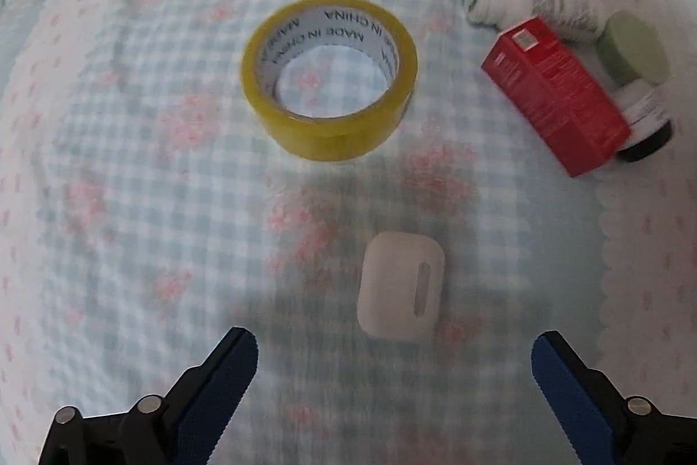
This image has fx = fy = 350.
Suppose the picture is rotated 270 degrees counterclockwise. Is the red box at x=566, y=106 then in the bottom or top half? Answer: Bottom.
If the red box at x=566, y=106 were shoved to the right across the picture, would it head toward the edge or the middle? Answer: The edge.
